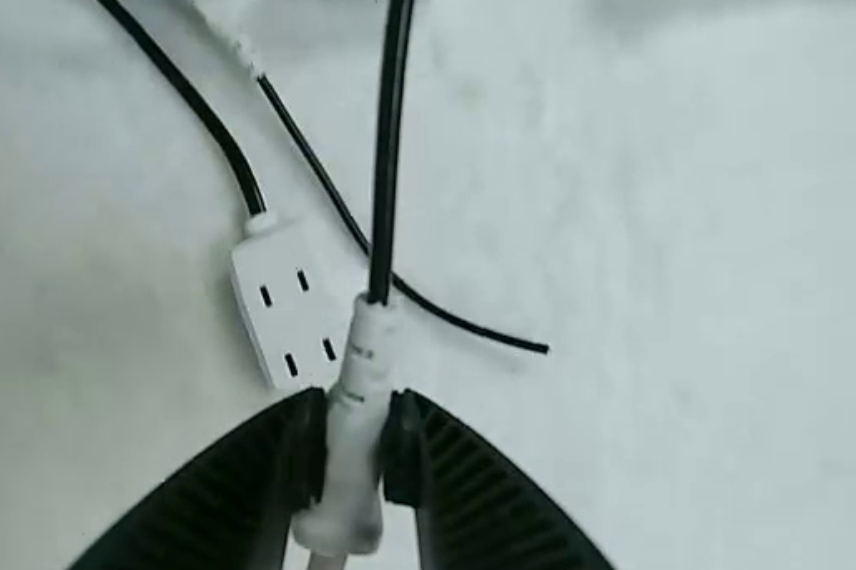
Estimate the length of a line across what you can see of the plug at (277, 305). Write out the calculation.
True size ≈ 2.5 cm
Opposite edges: (244, 317), (325, 289)
Size in pixels = √((325 - 244)² + (317 - 289)²) = 86 px
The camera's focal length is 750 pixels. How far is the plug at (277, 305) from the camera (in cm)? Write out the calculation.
Distance = focal length · true size / size in pixels = 750 · 2.5 / 86 = 21.8 cm
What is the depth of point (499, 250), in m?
0.245
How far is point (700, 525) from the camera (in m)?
0.236
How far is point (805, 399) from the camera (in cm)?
23.9
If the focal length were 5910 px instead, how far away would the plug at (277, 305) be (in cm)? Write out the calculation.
Distance = focal length · true size / size in pixels = 5910 · 2.5 / 86 = 171.8 cm
